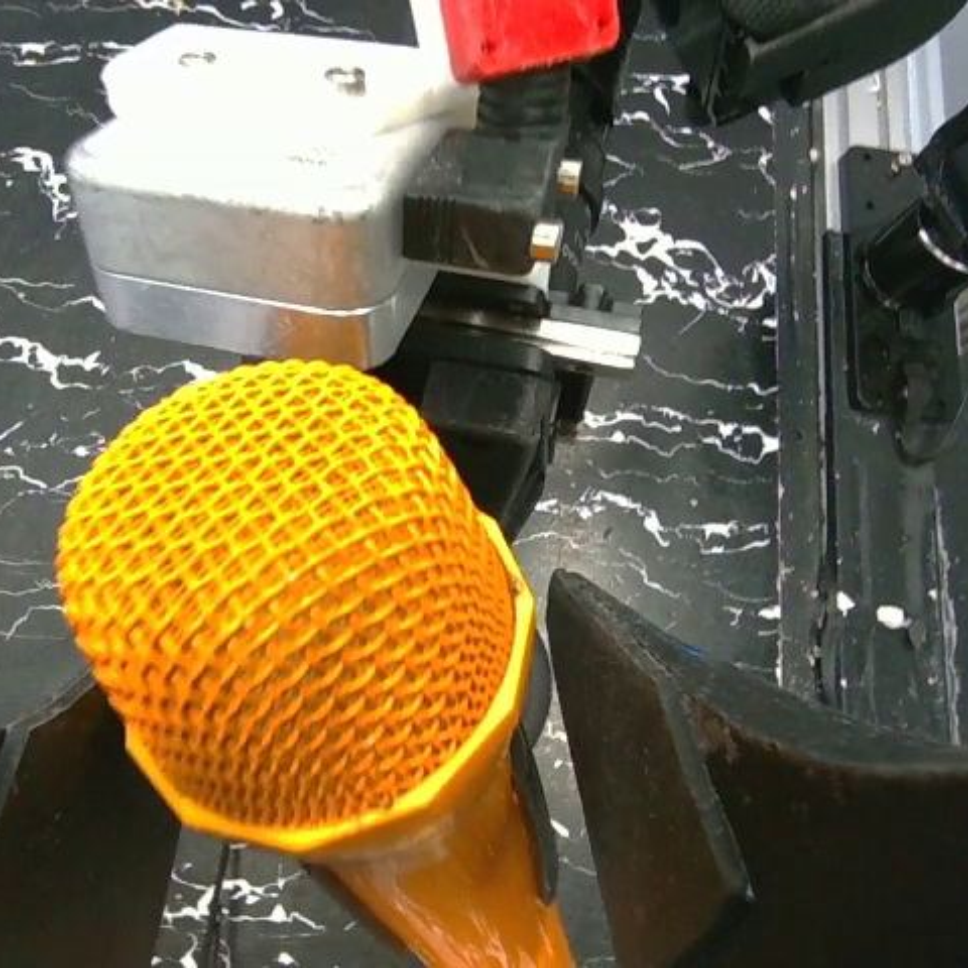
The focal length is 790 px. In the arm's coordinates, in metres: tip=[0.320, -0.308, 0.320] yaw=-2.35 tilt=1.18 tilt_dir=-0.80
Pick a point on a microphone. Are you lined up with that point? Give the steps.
Microphone: at (297, 606)
Going straight down, the gripper lands at: (382, 586)
Offset right in the image ≈ -0.011 m
Offset up in the image ≈ -0.018 m
Image right, in the arm's axes = (cos(yaw), sin(yaw)) = (cos(-2.35), sin(-2.35)) = (-0.703, -0.711)
Image up, in the arm's axes = (-sin(yaw), cos(yaw)) = (0.711, -0.703)
Move = offset right * image right + offset up * image up = -0.011 * (-0.703, -0.711) + (-0.018) * (0.711, -0.703) = (-0.005, 0.020) m
New position = tip + move = (0.320, -0.308) + (-0.005, 0.020) = (0.315, -0.288) m
Distance to move = sqrt((-0.005)^2 + 0.020^2) = 0.021 m
Lined up (within 0.02 m)? 0.021 >= 0.02, so no
